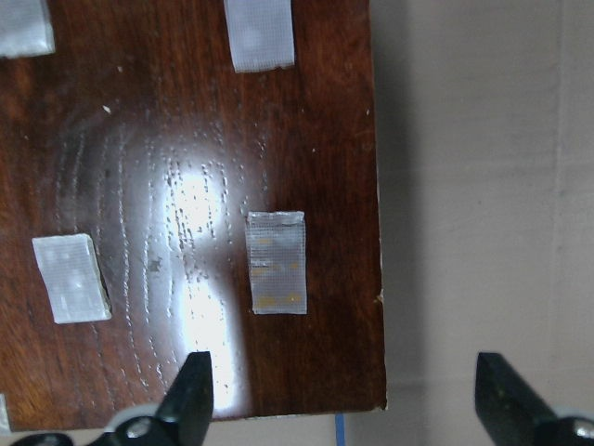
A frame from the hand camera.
The range from the camera to the spot at pixel (561, 27) is 40 centimeters.
The range from the camera to the spot at pixel (573, 161) is 43 centimeters.
The range from the camera to the spot at pixel (270, 130) is 22 centimeters.
The range from the camera to the spot at pixel (228, 264) is 24 centimeters.
The range from the camera to the spot at pixel (134, 426) is 10 centimeters.
The range from the camera to the spot at pixel (556, 132) is 42 centimeters.
The distance between the lens and the spot at pixel (458, 349) is 48 centimeters.
The actual distance between the spot at pixel (228, 264) and the spot at pixel (270, 130) is close to 8 centimeters.
